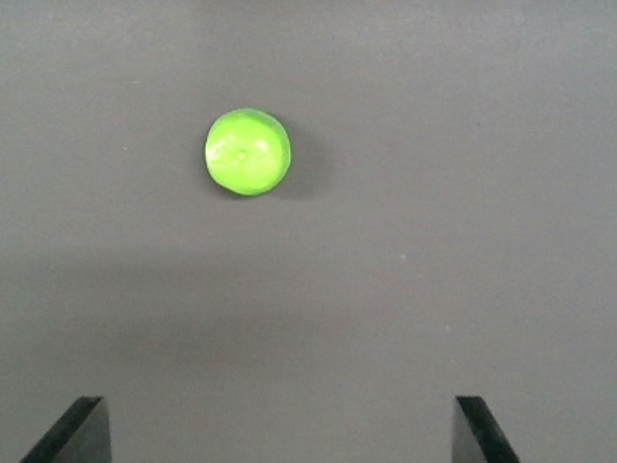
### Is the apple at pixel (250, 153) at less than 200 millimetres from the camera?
no

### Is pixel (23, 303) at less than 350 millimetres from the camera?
no

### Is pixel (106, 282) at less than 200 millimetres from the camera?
no

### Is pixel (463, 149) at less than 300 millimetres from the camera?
no

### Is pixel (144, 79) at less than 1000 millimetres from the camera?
yes

